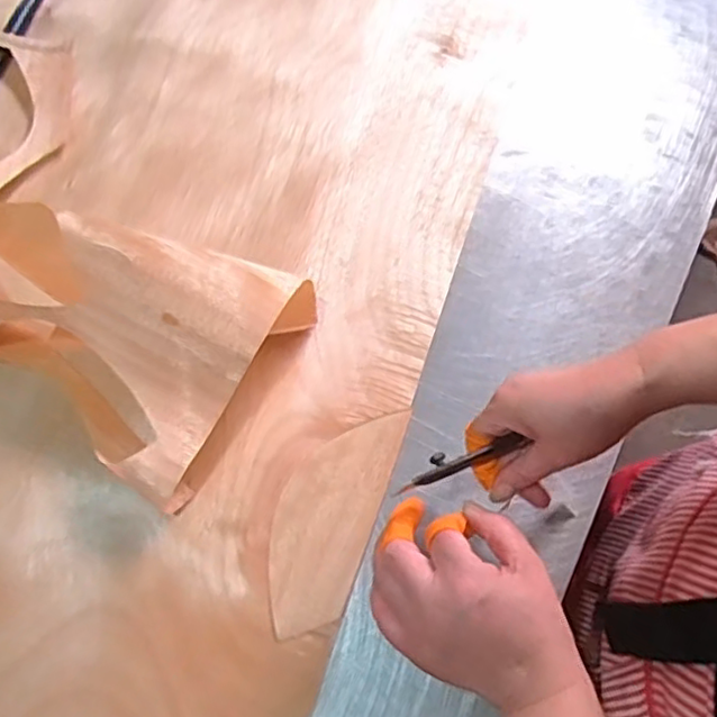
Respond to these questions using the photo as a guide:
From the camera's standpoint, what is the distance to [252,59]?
0.661m

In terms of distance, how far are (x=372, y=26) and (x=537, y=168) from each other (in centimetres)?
21.7

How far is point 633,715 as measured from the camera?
0.433 meters

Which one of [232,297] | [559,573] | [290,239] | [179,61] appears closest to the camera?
[232,297]

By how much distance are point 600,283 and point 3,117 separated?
0.550m

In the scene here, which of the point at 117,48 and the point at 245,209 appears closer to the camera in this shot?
the point at 245,209

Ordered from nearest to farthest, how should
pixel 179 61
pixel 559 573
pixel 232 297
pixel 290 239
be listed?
1. pixel 232 297
2. pixel 559 573
3. pixel 290 239
4. pixel 179 61

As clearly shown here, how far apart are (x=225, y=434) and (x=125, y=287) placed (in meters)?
0.132

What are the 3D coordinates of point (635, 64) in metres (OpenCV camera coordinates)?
(0.274, -0.291, 0.694)

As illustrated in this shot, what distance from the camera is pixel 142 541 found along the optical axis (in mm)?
498

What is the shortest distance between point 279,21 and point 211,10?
7.4 cm

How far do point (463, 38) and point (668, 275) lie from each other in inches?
11.82

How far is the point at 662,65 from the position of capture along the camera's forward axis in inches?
27.37

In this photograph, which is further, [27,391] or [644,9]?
[644,9]

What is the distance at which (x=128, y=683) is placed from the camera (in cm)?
46.5

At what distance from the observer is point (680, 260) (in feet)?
2.041

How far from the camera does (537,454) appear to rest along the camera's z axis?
415 mm

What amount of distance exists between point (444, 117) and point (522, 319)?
0.688 feet

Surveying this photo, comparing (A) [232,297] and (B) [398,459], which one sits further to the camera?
(B) [398,459]

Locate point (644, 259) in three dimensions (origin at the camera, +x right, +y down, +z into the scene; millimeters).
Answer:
(252, -88, 619)

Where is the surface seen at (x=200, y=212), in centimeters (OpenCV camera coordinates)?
(-13.3, -12.3, 59.6)

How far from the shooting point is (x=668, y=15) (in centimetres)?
72.2

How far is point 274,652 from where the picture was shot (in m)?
0.477
